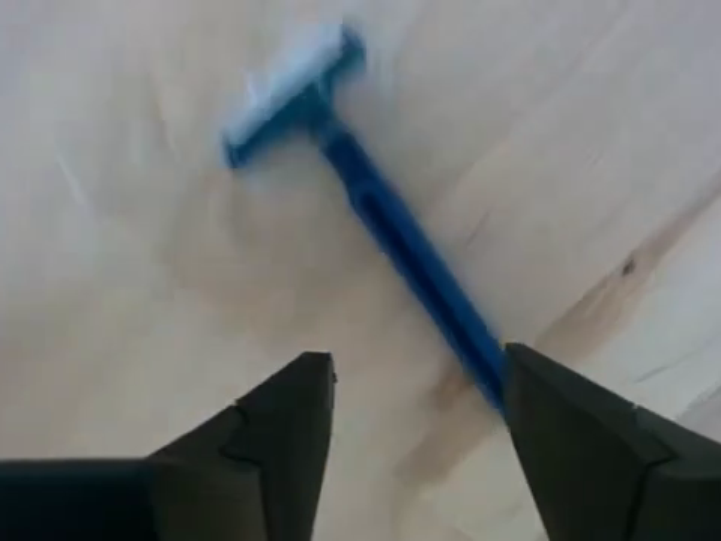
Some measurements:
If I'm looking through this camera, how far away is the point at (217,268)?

13.2 cm

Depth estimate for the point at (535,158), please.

12.2 cm

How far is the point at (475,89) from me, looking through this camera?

11.9 cm

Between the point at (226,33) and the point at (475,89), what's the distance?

6.2 cm

